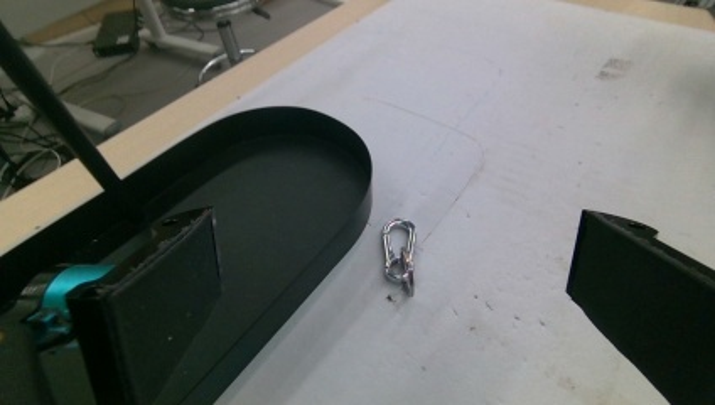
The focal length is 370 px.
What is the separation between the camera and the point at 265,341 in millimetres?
204

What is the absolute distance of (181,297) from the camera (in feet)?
0.227

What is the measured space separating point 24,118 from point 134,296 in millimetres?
1973

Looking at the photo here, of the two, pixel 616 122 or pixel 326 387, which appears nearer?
pixel 326 387

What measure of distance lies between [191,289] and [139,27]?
94.12 inches

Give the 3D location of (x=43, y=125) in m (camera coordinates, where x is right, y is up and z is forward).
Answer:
(-1.257, 0.307, 1.449)

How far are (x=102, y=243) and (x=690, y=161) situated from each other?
0.447m

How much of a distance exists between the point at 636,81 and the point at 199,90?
1.508ft

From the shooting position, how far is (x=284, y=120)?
0.313 metres

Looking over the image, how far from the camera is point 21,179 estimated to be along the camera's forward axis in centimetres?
125.0

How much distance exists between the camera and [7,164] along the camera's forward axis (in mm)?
1273

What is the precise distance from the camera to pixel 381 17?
0.473m

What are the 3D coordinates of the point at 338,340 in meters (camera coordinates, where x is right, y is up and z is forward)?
(-0.011, -0.078, 0.208)

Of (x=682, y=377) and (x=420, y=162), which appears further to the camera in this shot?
(x=420, y=162)

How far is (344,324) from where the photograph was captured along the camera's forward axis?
0.214 metres

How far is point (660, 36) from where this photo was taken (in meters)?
0.417

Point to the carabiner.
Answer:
[398, 253]

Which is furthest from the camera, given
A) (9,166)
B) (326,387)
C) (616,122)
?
(9,166)
